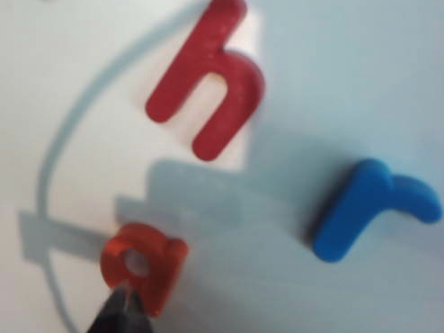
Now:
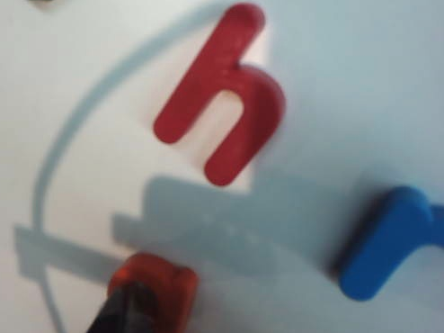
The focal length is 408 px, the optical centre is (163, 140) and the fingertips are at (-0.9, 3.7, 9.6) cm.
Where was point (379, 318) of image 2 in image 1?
[348, 278]
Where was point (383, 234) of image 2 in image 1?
[351, 200]
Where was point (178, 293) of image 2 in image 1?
[170, 262]
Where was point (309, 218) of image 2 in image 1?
[286, 189]
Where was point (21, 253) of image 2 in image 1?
[25, 238]
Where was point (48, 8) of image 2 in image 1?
out of view
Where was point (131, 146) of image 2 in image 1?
[126, 126]
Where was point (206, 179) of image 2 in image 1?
[194, 155]
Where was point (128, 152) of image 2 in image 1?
[123, 132]
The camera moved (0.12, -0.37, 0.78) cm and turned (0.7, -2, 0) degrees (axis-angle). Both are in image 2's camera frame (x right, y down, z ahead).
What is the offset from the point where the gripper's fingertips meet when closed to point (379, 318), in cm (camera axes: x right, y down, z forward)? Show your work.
In image 1: (348, 278)
Lens distortion: small
Corrected for the turn = (348, 278) rotated by (-0.7, 2, 0) degrees = (366, 286)
Disparity in y = 286 - 318 = -32 px
Pixels from centre = 286 - 140 = 146 px
Depth = (focal length * move down - pixels from centre * move ahead) / disparity = (408 * (-0.37) - 146 * 0.78) / (-32) = (-150.96 - 113.88) / (-32) = -264.84 / (-32) = 8.3 cm
Right of the camera = (x - centre x) * depth / focal length = (379 - 163) * 8.3 / 408 = 4.4 cm
Down from the camera = (y - centre y) * depth / focal length = (318 - 140) * 8.3 / 408 = 3.6 cm
From the fingertips = (right, down, depth) - fingertips = (4.4, 3.6, 8.3) - (-0.9, 3.7, 9.6) = (5.3, -0.1, -1.3) cm
Between the fingers? no
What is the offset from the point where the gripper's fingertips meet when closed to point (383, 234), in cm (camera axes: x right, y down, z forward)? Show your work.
In image 1: (351, 200)
Lens distortion: small
Corrected for the turn = (351, 200) rotated by (-0.7, 2, 0) degrees = (369, 206)
Disparity in y = 206 - 234 = -28 px
Pixels from centre = 206 - 140 = 66 px
Depth = (focal length * move down - pixels from centre * move ahead) / disparity = (408 * (-0.37) - 66 * 0.78) / (-28) = (-150.96 - 51.48) / (-28) = -202.44 / (-28) = 7.2 cm
Right of the camera = (x - centre x) * depth / focal length = (383 - 163) * 7.2 / 408 = 3.9 cm
Down from the camera = (y - centre y) * depth / focal length = (234 - 140) * 7.2 / 408 = 1.7 cm
From the fingertips = (right, down, depth) - fingertips = (3.9, 1.7, 7.2) - (-0.9, 3.7, 9.6) = (4.8, -2.0, -2.4) cm
Between the fingers? no
